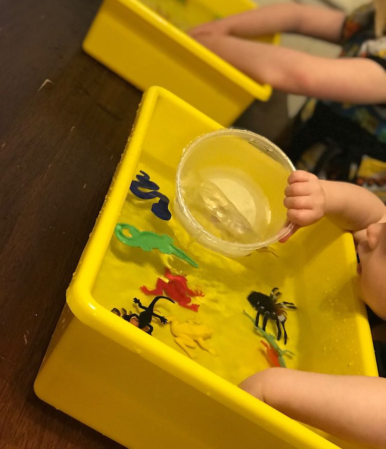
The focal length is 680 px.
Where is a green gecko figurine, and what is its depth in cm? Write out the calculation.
Position in the image: (150, 241)
Edges: (115, 228), (197, 265)
Apparent size = √((197 - 115)² + (265 - 228)²) = 90 px
True size ≈ 8.4 cm
Distance from the camera = focal length × true size / apparent size = 680 × 8.4 / 90 = 63.5 cm
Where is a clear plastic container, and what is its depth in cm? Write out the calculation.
Position in the image: (233, 191)
Edges: (223, 130), (243, 254)
Apparent size = √((243 - 223)² + (254 - 130)²) = 126 px
True size ≈ 12.7 cm
Distance from the camera = focal length × true size / apparent size = 680 × 12.7 / 126 = 68.5 cm
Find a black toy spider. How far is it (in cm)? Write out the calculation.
Position in the image: (270, 309)
Edges: (256, 291), (286, 343)
Apparent size = √((286 - 256)² + (343 - 291)²) = 60 px
True size ≈ 5.9 cm
Distance from the camera = focal length × true size / apparent size = 680 × 5.9 / 60 = 66.9 cm
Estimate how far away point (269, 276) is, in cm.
69.4
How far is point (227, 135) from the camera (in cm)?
68.9
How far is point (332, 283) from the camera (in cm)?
66.9
